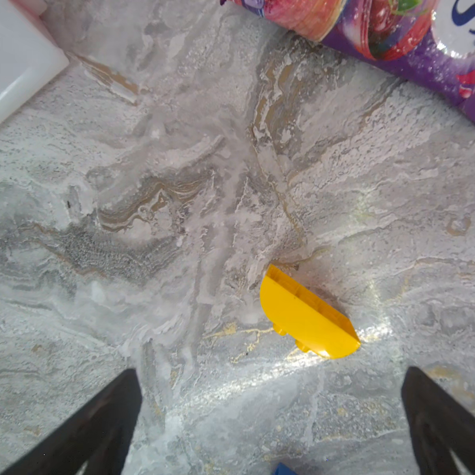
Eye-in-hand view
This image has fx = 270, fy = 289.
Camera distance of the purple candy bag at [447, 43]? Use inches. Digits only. 5.4
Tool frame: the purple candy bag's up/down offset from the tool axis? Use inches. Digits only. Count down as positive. -4.2
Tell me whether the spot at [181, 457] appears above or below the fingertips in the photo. Below
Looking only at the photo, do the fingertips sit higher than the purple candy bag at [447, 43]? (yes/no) No
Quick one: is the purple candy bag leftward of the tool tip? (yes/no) No
